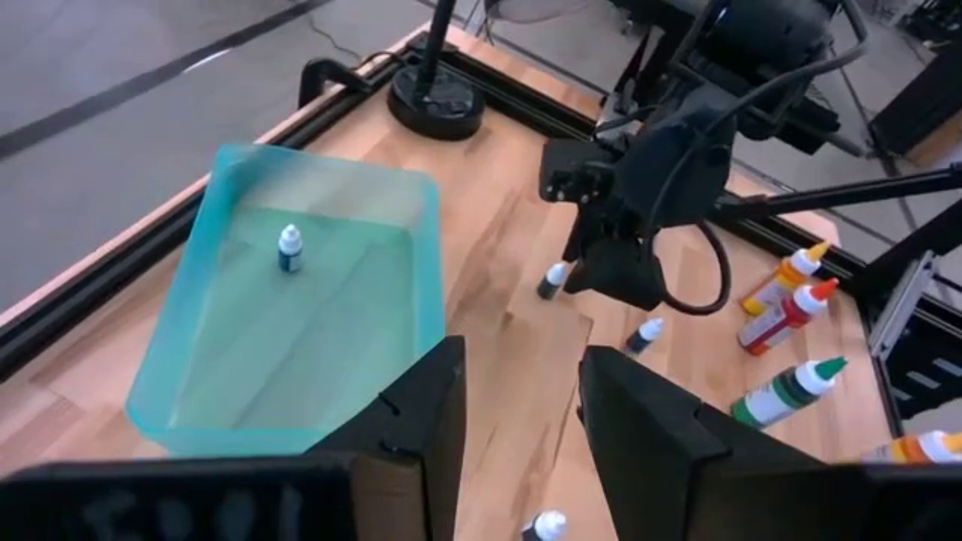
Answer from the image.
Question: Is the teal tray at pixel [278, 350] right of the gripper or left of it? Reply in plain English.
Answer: Left, no doubt.

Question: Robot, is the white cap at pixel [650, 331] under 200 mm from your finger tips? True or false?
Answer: false

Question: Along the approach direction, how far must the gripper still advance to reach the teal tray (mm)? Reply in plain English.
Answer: 237 mm along the approach axis.

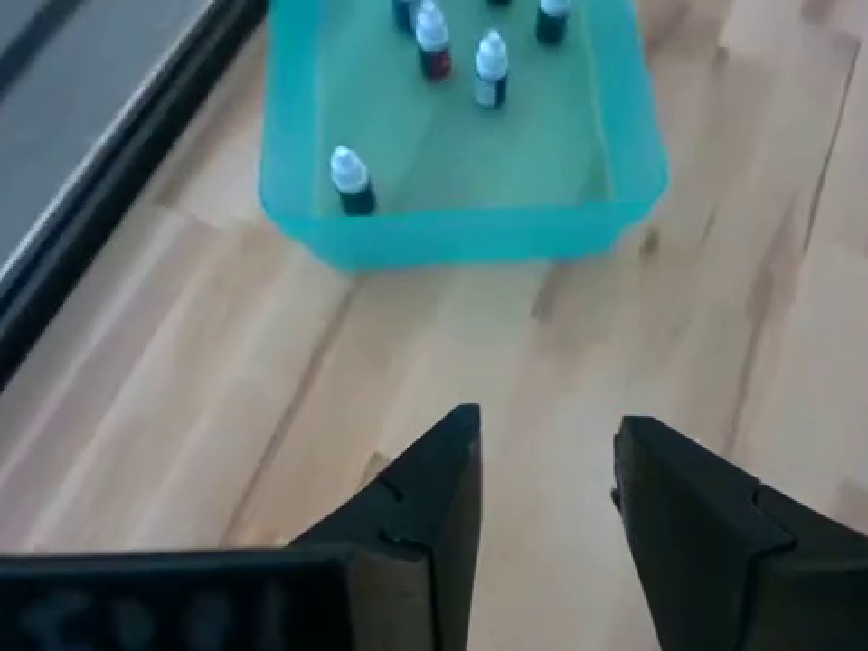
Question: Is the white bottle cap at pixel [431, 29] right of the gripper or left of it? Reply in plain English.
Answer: Left, no doubt.

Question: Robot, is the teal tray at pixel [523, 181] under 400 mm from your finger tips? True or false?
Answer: true

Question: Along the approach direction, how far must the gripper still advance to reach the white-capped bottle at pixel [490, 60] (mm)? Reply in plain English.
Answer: 253 mm along the approach axis.

